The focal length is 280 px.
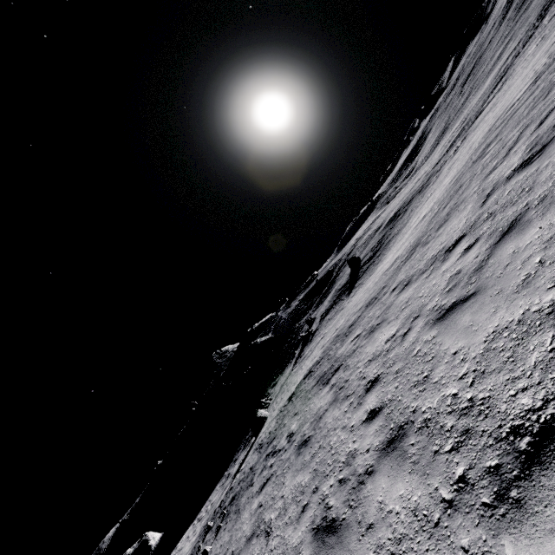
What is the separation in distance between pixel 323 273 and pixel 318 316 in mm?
26628

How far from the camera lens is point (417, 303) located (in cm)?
683

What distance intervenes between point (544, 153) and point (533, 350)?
16.9 ft

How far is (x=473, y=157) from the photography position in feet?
40.5

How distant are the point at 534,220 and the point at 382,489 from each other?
4582mm

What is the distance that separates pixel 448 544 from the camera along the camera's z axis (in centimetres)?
238

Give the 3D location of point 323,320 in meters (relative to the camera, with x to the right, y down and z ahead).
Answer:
(4.76, 4.41, 28.50)

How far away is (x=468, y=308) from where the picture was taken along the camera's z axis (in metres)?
4.50

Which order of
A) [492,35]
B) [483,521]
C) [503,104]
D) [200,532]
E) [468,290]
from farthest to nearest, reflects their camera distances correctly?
[492,35], [200,532], [503,104], [468,290], [483,521]

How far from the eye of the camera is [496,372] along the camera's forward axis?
3111mm

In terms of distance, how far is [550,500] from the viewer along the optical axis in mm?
1929

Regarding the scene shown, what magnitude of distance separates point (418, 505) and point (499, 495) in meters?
0.99

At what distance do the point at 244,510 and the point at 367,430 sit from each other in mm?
7742

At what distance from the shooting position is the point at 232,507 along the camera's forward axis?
39.8 feet

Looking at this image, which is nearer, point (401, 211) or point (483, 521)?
point (483, 521)

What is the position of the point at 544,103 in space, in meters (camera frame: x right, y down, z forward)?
(7.40, -4.83, 7.70)

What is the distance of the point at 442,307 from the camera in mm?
5391

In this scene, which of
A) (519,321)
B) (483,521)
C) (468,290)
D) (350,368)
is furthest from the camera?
(350,368)

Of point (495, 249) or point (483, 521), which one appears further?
point (495, 249)

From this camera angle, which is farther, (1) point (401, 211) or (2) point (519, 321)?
(1) point (401, 211)

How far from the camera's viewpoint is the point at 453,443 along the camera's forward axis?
304 cm

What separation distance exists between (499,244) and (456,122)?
3726 centimetres

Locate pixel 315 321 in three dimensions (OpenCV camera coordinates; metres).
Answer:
(4.86, 5.64, 35.75)
